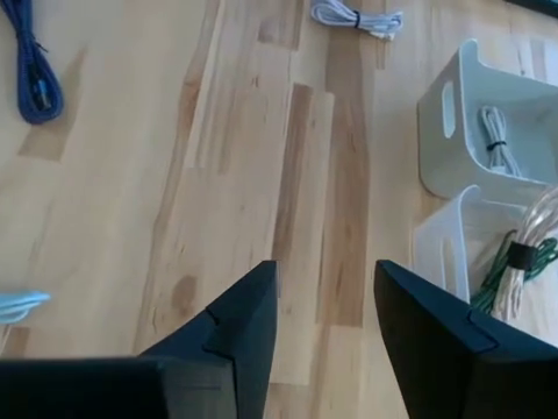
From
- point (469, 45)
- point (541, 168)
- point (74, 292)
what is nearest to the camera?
point (74, 292)

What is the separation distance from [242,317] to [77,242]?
27.1 cm

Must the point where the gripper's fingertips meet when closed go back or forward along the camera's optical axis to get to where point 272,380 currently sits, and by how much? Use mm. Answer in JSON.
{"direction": "forward", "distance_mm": 190}

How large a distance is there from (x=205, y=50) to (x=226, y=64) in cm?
2.4

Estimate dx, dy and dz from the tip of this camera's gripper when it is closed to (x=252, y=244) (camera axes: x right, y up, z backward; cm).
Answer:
(-3.7, -1.2, -21.8)

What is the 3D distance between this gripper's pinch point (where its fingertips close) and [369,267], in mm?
248

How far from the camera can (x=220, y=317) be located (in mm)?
72

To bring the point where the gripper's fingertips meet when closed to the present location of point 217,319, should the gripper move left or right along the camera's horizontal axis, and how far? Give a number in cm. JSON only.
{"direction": "left", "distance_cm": 2.7}

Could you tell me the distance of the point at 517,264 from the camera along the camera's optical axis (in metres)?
0.305

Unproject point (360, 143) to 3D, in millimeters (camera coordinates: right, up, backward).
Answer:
(84, 67, -382)

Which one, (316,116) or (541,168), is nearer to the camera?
(316,116)

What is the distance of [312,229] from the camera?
34.3 centimetres

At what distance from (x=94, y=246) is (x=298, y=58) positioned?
0.267m

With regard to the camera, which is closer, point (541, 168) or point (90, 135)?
point (90, 135)

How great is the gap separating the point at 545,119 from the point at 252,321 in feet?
1.644

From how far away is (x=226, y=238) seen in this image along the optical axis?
32.4cm

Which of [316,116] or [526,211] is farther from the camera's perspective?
[316,116]

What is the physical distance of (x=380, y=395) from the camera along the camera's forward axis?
0.313 meters

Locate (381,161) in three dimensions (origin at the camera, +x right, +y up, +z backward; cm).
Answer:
(10.5, 4.9, -38.2)

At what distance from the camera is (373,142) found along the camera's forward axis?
0.386 meters

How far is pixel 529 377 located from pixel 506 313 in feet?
1.059

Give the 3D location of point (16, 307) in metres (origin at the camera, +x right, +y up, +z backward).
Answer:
(-0.175, -0.066, -0.257)

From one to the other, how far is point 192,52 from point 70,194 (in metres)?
0.175

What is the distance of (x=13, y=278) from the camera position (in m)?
0.281

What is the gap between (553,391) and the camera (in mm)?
41

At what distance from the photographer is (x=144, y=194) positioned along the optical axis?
0.320 m

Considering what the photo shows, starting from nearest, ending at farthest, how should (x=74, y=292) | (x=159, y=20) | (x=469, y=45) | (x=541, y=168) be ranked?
(x=74, y=292) < (x=469, y=45) < (x=159, y=20) < (x=541, y=168)
